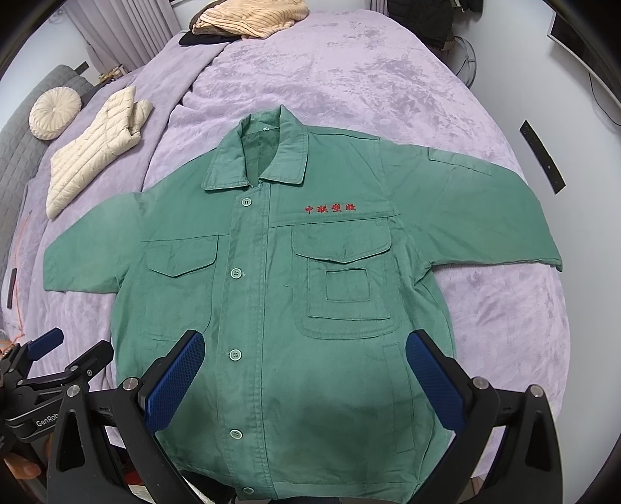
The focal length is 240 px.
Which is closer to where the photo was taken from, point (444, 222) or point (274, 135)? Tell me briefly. Point (444, 222), by the look of it.
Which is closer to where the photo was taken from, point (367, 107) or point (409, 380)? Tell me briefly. Point (409, 380), by the look of it.
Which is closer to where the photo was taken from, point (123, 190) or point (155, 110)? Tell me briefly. Point (123, 190), by the look of it.
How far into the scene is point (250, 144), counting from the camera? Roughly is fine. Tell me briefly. Approximately 373 mm.
